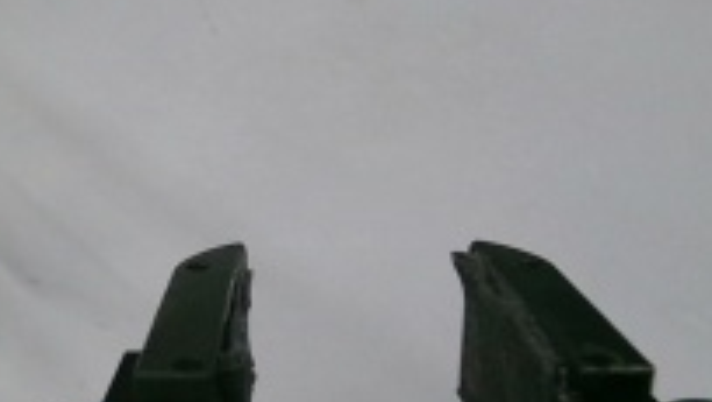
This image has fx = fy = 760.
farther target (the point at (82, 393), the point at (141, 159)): The point at (141, 159).
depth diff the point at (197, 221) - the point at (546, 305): 19.4 cm.
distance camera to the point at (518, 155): 29.5 cm.
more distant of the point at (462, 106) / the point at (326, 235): The point at (462, 106).
